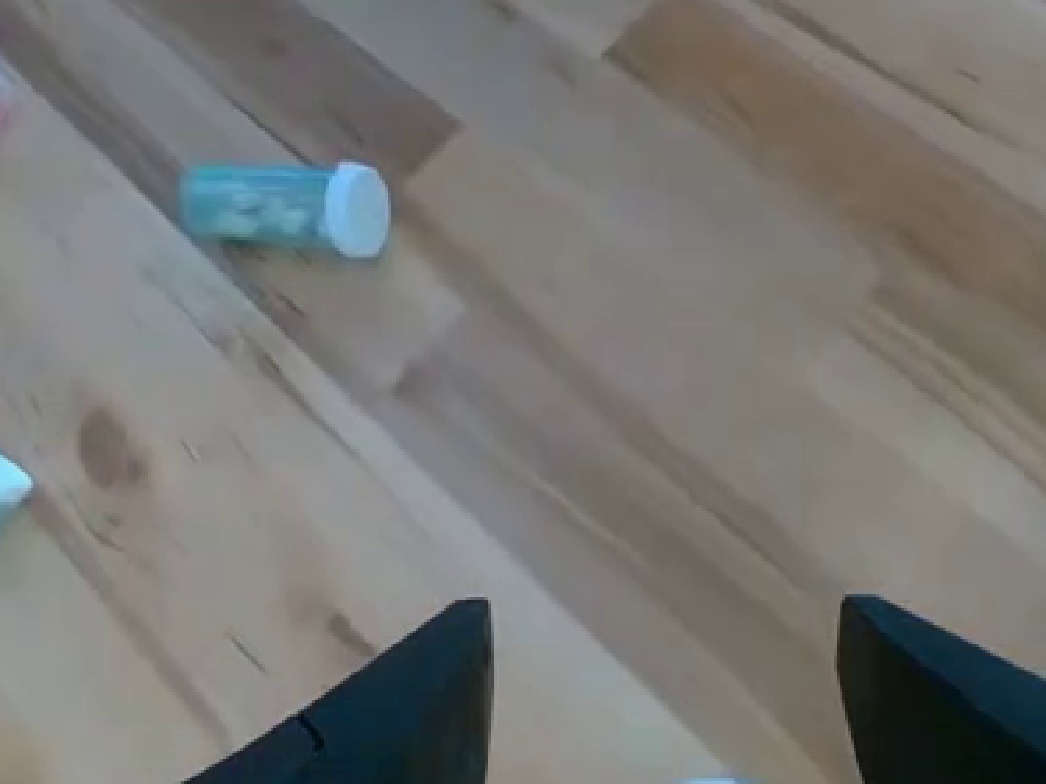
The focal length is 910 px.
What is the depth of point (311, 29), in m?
0.314
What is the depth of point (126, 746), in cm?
25.1
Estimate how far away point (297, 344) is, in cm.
27.8
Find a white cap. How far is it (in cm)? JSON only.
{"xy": [358, 199], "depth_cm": 26.8}
